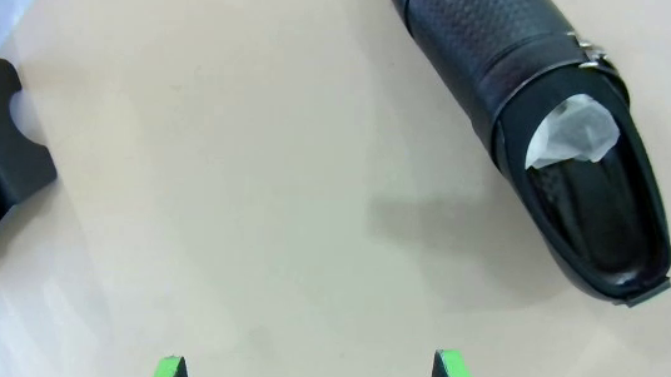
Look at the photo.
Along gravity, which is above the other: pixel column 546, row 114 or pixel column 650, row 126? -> Pixel column 546, row 114 is higher.
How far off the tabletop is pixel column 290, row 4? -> It's 0.0 cm up.
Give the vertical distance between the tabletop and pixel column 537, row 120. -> Its height is 9.6 cm.
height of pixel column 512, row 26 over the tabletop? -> Its height is 7.0 cm.
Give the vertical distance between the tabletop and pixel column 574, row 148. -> Its height is 6.8 cm.
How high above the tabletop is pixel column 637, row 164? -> It's 7.5 cm up.
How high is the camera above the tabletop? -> The camera is at 30.1 cm.
